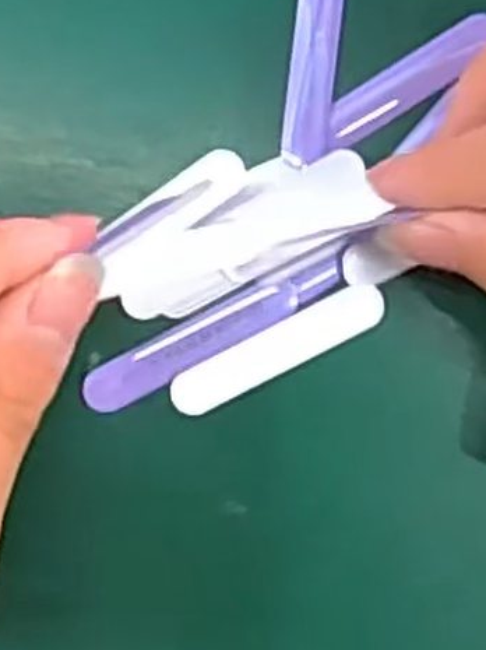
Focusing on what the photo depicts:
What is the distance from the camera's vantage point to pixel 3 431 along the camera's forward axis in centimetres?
20.4

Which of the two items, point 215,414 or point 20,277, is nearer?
point 20,277

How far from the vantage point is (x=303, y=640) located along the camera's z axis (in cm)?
24.7

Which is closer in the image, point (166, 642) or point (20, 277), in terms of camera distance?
point (20, 277)

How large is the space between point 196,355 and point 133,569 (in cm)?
4.9

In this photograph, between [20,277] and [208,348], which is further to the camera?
[208,348]

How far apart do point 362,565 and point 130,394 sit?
6.5 cm

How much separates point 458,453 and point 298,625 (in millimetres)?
53

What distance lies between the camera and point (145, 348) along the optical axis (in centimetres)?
24.4

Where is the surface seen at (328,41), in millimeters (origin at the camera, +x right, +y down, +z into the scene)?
(19, -64, 243)

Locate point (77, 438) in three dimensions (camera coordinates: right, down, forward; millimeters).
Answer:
(-36, 25, 246)

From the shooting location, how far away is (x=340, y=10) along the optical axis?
24.3cm

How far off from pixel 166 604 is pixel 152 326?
0.062 m

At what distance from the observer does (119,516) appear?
247 millimetres

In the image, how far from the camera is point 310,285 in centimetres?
24.3

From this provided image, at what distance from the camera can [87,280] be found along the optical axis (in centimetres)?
21.3

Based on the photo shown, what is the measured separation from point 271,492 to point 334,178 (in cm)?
7.2

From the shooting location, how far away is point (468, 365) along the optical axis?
0.812 ft

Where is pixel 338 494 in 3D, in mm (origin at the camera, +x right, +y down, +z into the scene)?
(22, 38, 248)

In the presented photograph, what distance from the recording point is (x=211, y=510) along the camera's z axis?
9.70 inches

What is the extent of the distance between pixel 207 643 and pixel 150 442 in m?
0.047
